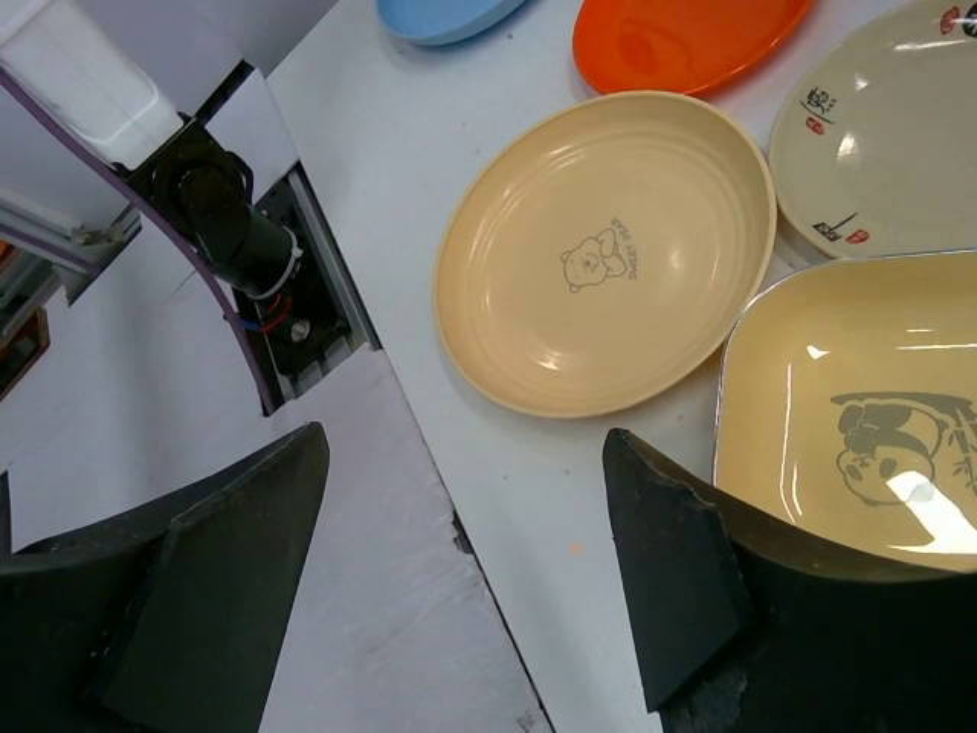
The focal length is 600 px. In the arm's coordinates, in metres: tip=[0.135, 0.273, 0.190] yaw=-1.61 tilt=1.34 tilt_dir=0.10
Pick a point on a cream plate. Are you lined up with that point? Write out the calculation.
Cream plate: at (605, 252)
Where the gripper would land if lowered straight down: (658, 538)
Error right in the image ≈ -0.010 m
Error up in the image ≈ 0.163 m
Image right, in the arm's axes = (cos(yaw), sin(yaw)) = (cos(-1.61), sin(-1.61)) = (-0.039, -0.999)
Image up, in the arm's axes = (-sin(yaw), cos(yaw)) = (0.999, -0.039)
Move = error right · image right + error up · image up = -0.010 · (-0.039, -0.999) + 0.163 · (0.999, -0.039) = (0.163, 0.004) m
New position = tip + move = (0.135, 0.273) + (0.163, 0.004) = (0.298, 0.277) m
Distance to move = √(0.163² + 0.004²) = 0.163 m
Lined up (within 0.02 m)? 0.163 ≥ 0.02, so no
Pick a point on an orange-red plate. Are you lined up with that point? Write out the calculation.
Orange-red plate: at (690, 46)
Where the gripper would land if lowered straight down: (658, 538)
Error right in the image ≈ 0.057 m
Error up in the image ≈ 0.285 m
Image right, in the arm's axes = (cos(yaw), sin(yaw)) = (cos(-1.61), sin(-1.61)) = (-0.039, -0.999)
Image up, in the arm's axes = (-sin(yaw), cos(yaw)) = (0.999, -0.039)
Move = error right · image right + error up · image up = 0.057 · (-0.039, -0.999) + 0.285 · (0.999, -0.039) = (0.282, -0.068) m
New position = tip + move = (0.135, 0.273) + (0.282, -0.068) = (0.417, 0.205) m
Distance to move = √(0.282² + (-0.068)²) = 0.290 m
Lined up (within 0.02 m)? 0.290 ≥ 0.02, so no
